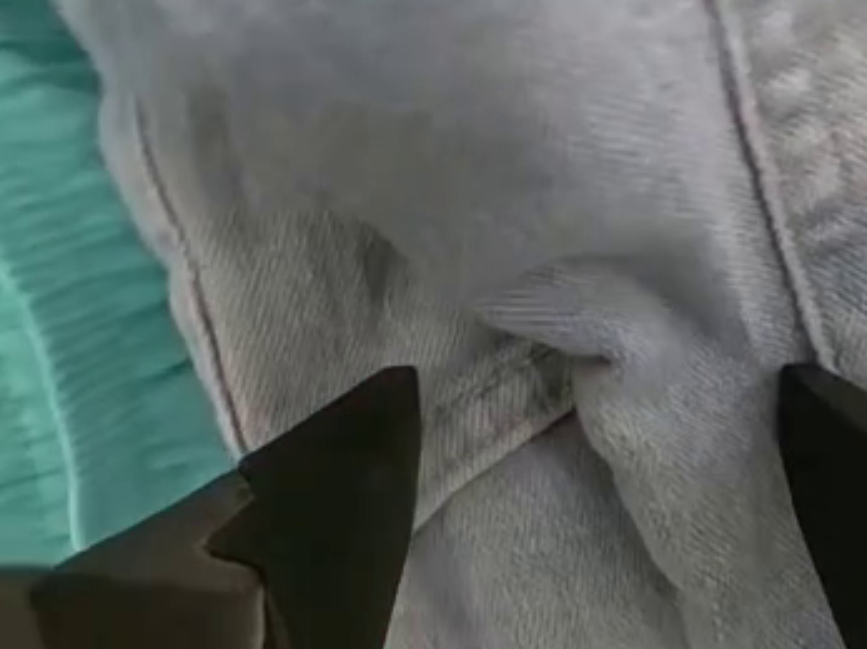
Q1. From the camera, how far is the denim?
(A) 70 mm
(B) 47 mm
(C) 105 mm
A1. C

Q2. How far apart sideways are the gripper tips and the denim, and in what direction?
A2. right: 4 mm

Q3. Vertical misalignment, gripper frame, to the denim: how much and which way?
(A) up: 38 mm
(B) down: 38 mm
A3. A

